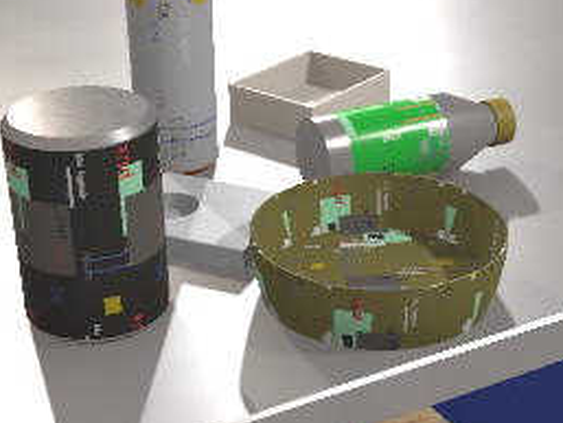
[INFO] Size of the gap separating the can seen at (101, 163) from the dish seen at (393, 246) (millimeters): 43
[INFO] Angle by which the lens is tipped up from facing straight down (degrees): 64
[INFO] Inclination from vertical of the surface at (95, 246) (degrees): 0
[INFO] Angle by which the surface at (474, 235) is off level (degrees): 80
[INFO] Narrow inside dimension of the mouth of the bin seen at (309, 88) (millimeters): 71
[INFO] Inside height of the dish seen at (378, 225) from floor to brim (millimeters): 33
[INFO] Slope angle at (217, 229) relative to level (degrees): 0
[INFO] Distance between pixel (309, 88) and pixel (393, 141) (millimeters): 193
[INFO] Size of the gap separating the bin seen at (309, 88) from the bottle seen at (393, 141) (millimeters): 47
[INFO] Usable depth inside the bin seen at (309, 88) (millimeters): 25
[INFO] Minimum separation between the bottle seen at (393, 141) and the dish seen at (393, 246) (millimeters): 27
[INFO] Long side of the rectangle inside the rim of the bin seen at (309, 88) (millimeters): 89
